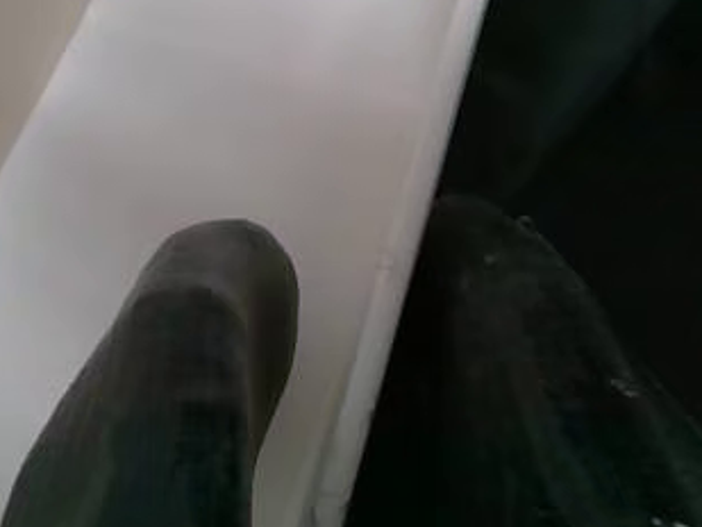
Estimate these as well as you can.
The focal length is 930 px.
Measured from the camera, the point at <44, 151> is 14.5cm away.
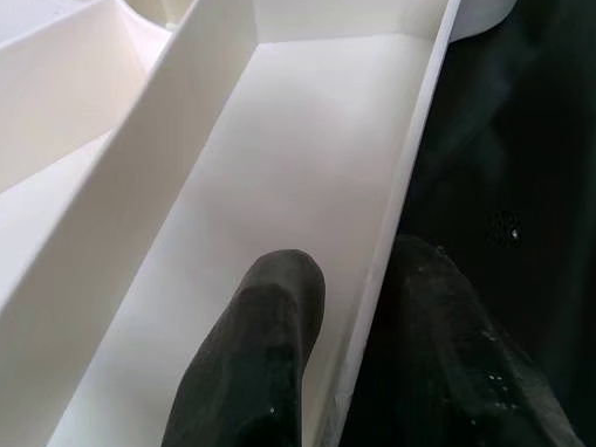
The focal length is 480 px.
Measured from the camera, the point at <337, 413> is 6.8cm away.
